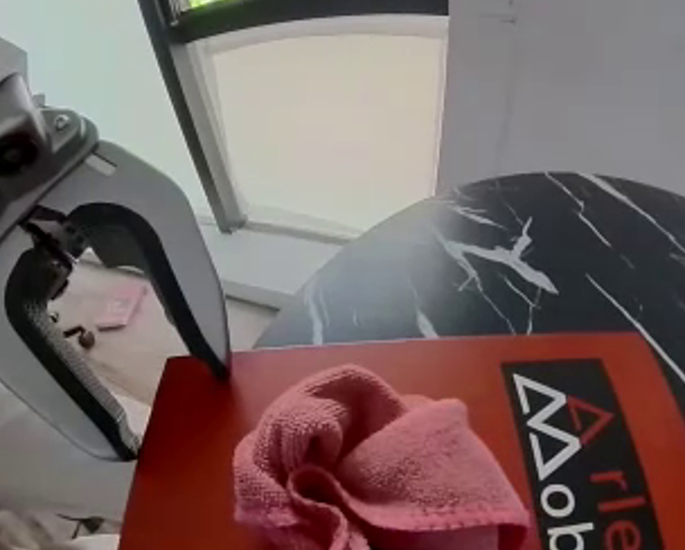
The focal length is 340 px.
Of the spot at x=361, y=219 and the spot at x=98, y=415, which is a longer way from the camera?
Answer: the spot at x=361, y=219
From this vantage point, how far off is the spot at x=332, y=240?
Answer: 136.8 centimetres
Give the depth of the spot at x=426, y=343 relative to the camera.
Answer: 15.5 centimetres
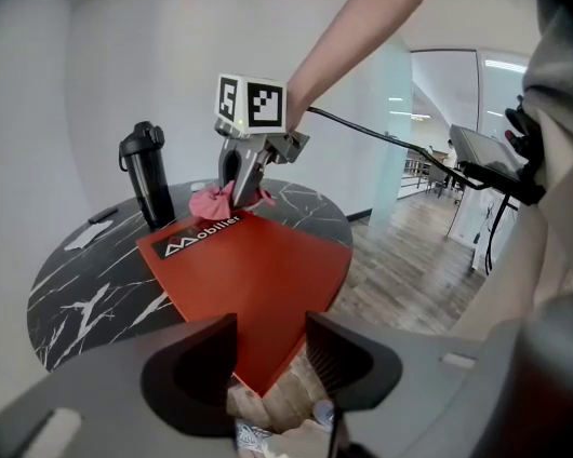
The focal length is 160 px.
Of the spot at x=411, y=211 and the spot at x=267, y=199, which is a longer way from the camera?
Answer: the spot at x=411, y=211
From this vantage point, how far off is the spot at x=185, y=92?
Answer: 63.2 centimetres
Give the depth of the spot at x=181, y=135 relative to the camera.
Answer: 72.6 centimetres
